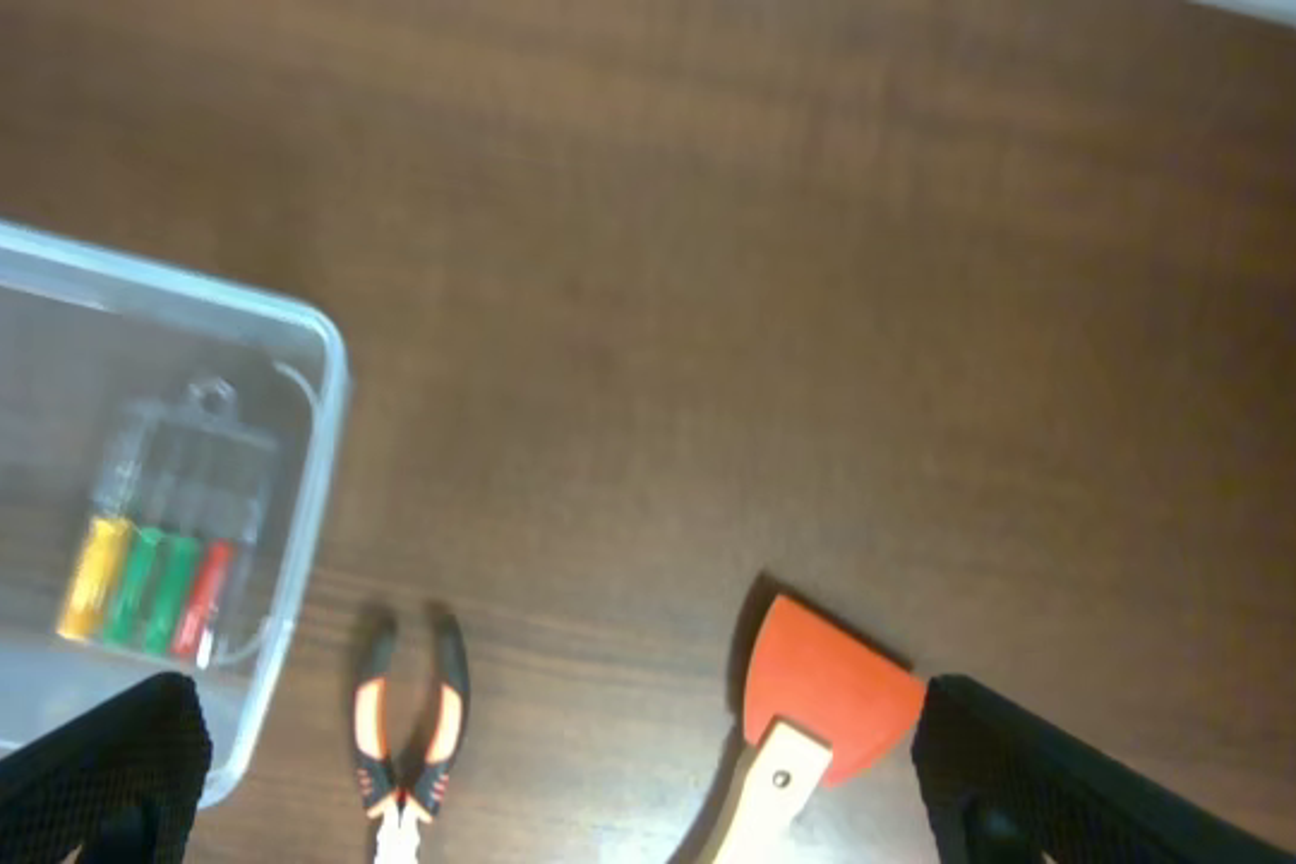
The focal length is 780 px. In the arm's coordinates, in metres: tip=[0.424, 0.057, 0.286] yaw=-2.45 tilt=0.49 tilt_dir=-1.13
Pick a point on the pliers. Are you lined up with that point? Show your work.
Pliers: pixel (406, 805)
Where the gripper would land: (482, 525)
Error right in the picture ≈ -0.036 m
Error up in the picture ≈ -0.133 m
Picture right, in the arm's axes = (cos(yaw), sin(yaw)) = (cos(-2.45), sin(-2.45)) = (-0.770, -0.638)
Picture up, in the arm's axes = (-sin(yaw), cos(yaw)) = (0.638, -0.770)
Move = error right × picture right + error up × picture up = -0.036 × (-0.770, -0.638) + (-0.133) × (0.638, -0.770) = (-0.057, 0.125) m
New position = tip + move = (0.424, 0.057) + (-0.057, 0.125) = (0.367, 0.182) m
Length of the move = √((-0.057)² + 0.125²) = 0.137 m
Lined up (within 0.02 m)? 0.137 ≥ 0.02, so no
